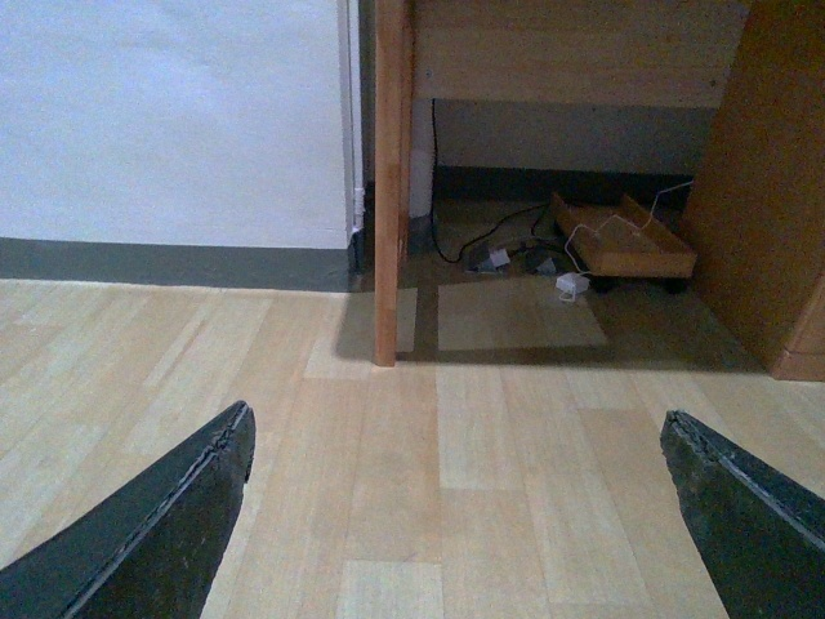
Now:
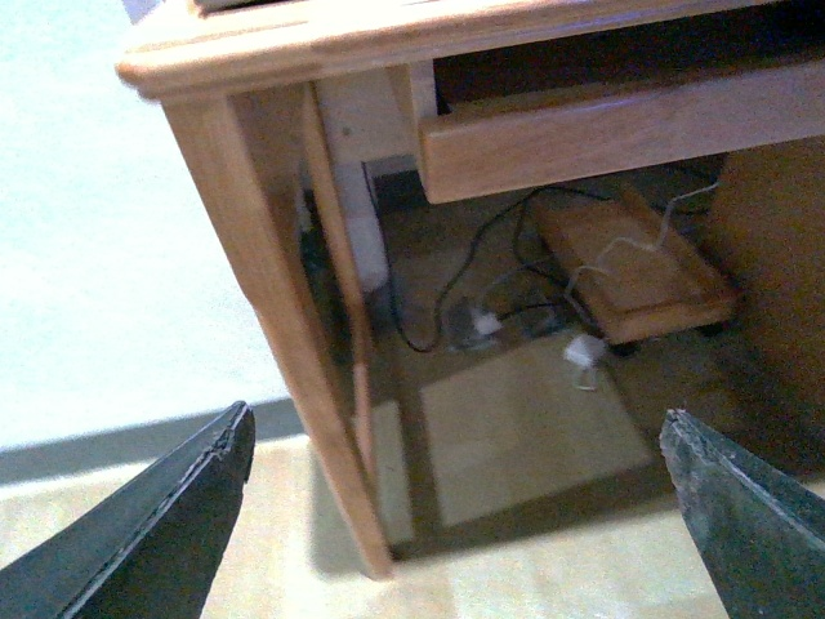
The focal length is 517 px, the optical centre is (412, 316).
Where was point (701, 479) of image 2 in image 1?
on the gripper
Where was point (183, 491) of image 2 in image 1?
on the gripper
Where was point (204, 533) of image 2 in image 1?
on the gripper
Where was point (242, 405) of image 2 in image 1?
on the gripper
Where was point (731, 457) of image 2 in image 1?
on the gripper
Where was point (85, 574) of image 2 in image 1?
on the gripper
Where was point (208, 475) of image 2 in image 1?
on the gripper
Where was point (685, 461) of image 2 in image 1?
on the gripper
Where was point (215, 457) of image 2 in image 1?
on the gripper
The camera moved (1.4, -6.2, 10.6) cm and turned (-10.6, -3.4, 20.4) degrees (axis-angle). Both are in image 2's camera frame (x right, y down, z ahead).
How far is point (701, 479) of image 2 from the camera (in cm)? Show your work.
Same point in image 1: it moves with the camera, so can't triangulate
Depth ≈ 8.8 cm
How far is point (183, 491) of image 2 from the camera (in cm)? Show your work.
Same point in image 1: it moves with the camera, so can't triangulate
Depth ≈ 7.5 cm
